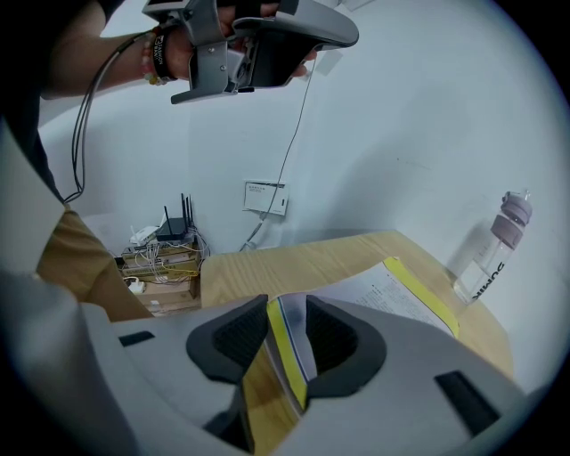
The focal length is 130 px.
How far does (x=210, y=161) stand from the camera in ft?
2.391

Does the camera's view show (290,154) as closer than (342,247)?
No

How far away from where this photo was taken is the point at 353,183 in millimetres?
604

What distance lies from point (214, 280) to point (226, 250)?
101.6 cm

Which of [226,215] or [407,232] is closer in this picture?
[407,232]

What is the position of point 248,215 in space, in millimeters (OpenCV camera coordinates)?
(-292, -96, 990)

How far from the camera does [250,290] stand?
0.143m

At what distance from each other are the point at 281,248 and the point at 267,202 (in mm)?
765

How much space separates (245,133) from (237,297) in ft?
3.003

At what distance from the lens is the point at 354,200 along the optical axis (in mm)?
613

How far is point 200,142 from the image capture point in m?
0.650

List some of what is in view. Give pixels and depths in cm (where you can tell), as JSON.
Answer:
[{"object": "book", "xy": [392, 293], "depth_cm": 15.5}, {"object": "clear bottle", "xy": [494, 246]}]

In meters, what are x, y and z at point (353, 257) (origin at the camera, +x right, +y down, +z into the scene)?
(0.124, 0.055, 0.237)

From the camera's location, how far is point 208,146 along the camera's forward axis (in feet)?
2.235

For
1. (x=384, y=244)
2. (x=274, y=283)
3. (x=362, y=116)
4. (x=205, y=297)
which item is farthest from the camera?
(x=362, y=116)

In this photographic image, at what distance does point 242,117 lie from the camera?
2.165 feet

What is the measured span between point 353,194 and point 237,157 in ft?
2.380

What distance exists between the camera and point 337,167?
67.0 centimetres
